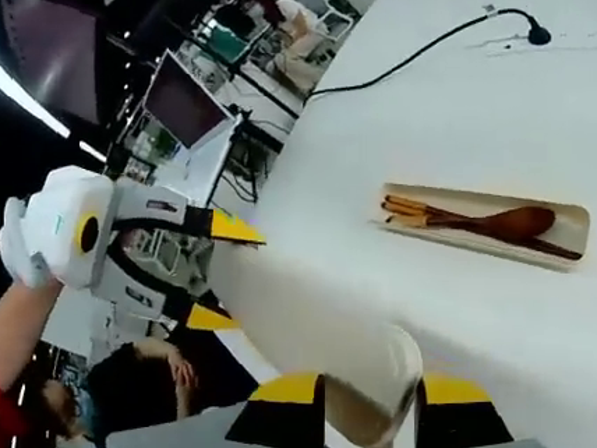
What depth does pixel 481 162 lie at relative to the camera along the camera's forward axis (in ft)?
0.88

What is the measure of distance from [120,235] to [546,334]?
355 millimetres

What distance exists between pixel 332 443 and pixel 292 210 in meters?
0.37

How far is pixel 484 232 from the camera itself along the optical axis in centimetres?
22.8

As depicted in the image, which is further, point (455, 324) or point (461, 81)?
point (461, 81)

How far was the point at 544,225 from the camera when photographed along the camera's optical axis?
0.581 ft

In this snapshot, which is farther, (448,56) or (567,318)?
(448,56)

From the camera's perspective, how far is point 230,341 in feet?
1.72

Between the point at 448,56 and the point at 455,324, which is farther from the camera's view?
the point at 448,56

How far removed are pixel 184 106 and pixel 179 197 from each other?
589 millimetres

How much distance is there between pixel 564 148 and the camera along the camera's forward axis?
195 mm

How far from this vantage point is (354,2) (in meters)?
2.79

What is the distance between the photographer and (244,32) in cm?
334.9

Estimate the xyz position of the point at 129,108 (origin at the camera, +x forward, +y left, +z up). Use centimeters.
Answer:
(392.6, 282.1, 184.3)

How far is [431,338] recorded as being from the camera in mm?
240

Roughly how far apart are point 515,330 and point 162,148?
3390 mm

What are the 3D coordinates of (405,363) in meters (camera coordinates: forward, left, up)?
(0.093, -0.037, -0.051)

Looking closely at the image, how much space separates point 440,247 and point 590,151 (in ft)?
0.63

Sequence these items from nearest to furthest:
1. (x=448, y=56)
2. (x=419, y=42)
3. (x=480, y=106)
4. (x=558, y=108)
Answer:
1. (x=558, y=108)
2. (x=480, y=106)
3. (x=448, y=56)
4. (x=419, y=42)

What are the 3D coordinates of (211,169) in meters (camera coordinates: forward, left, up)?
(0.640, 0.200, 0.122)

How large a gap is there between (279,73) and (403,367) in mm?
2326

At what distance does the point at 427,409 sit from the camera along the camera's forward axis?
7.1cm

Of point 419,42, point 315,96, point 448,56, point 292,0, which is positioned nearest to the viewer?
point 448,56
